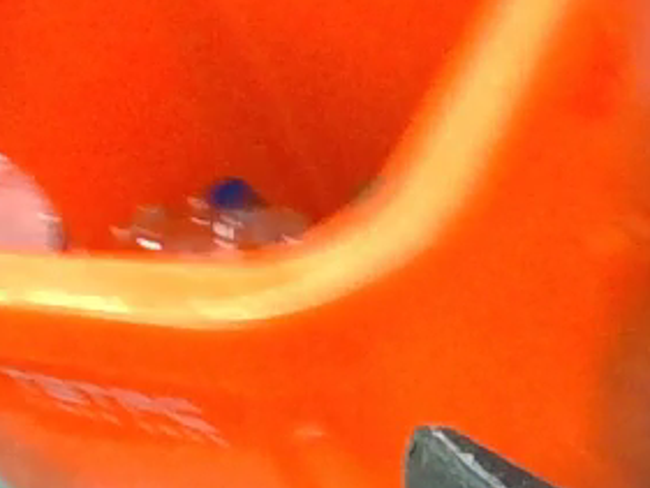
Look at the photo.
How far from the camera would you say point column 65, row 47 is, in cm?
Point column 65, row 47 sits about 47 cm away.
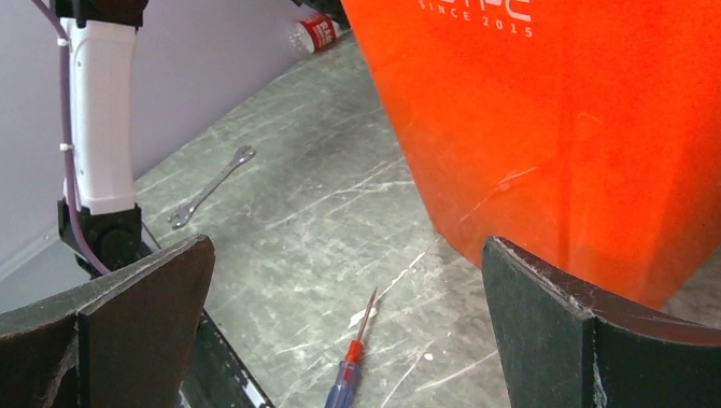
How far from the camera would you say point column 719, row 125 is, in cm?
Point column 719, row 125 sits about 23 cm away.
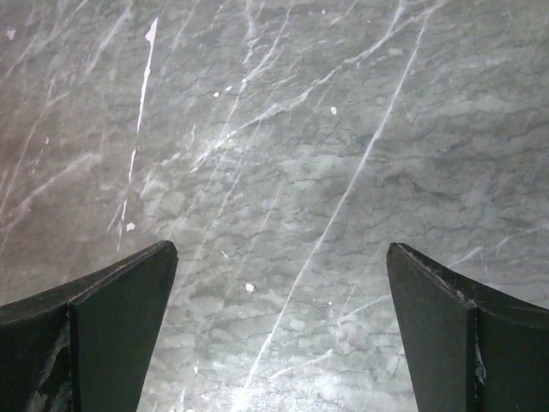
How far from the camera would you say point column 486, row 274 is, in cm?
Point column 486, row 274 sits about 20 cm away.
